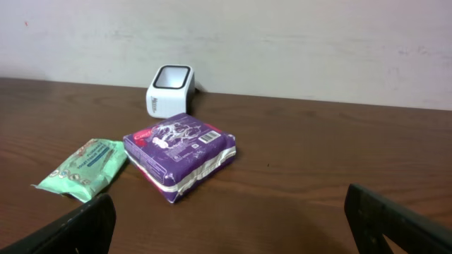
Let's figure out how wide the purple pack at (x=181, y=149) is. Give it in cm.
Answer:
Around 11.9 cm.
